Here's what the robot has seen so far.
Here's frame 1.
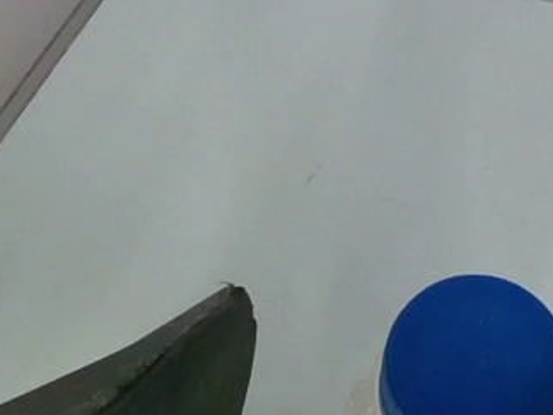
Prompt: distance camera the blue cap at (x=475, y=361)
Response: It's roughly 0.109 metres from the lens.

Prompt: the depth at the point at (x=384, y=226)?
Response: Maybe 0.383 metres.

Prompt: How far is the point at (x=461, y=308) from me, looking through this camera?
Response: The depth is 0.113 metres.

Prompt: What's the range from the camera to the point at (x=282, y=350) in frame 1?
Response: Depth: 0.355 metres.

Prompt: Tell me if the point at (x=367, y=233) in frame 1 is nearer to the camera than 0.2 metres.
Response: No.

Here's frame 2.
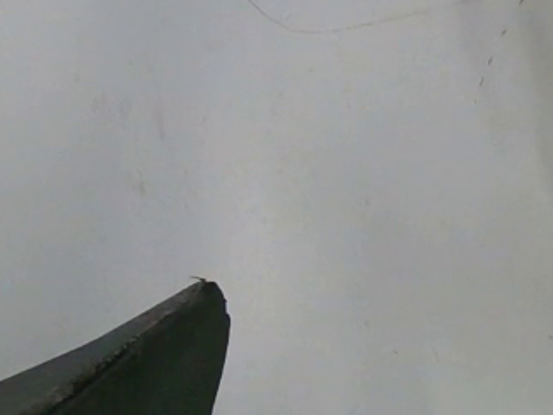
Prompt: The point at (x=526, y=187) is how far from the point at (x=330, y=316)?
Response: It's about 0.112 metres.

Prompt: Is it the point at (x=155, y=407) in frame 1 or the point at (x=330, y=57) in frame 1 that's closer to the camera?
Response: Closer: the point at (x=155, y=407) in frame 1

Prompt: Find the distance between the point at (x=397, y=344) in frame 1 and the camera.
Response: Roughly 0.114 metres.

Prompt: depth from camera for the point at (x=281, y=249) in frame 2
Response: The camera is 0.359 metres from the point at (x=281, y=249) in frame 2.

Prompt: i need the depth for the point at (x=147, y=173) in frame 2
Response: Approximately 0.377 metres.

